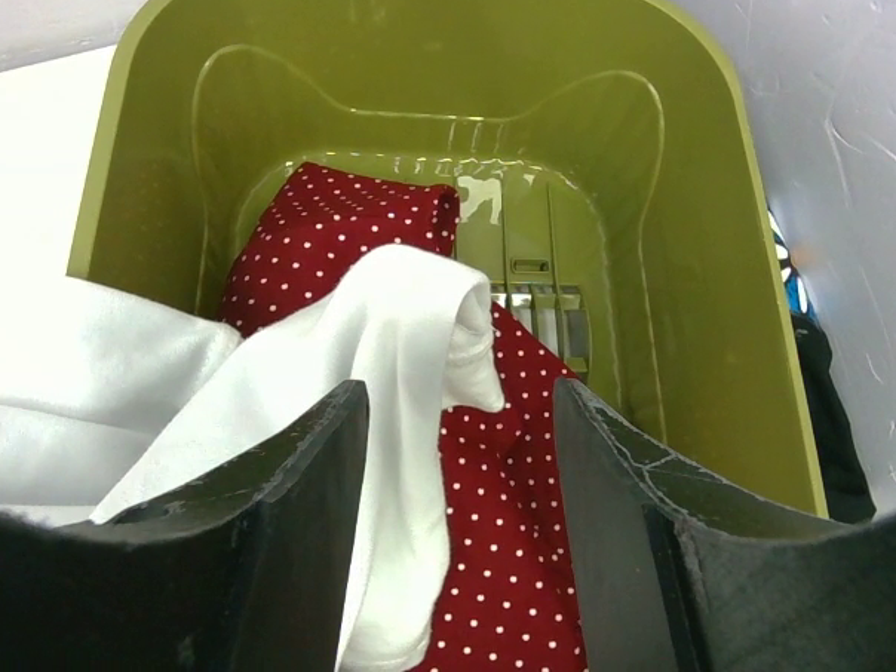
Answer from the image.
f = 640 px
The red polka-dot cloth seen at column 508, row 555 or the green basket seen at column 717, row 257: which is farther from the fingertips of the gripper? The green basket
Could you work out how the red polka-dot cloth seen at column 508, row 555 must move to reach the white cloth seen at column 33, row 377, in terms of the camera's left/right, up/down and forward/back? 15.9 cm to the left, 8.9 cm up, 8.8 cm back
